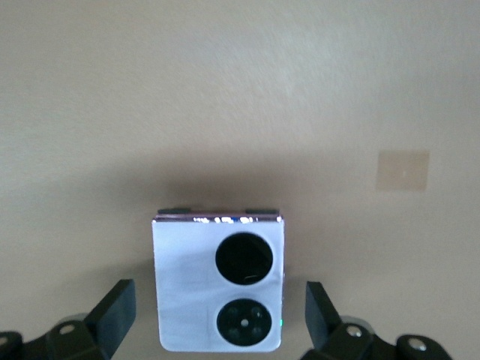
Find the phone and give the pixel. Answer: <187, 285>
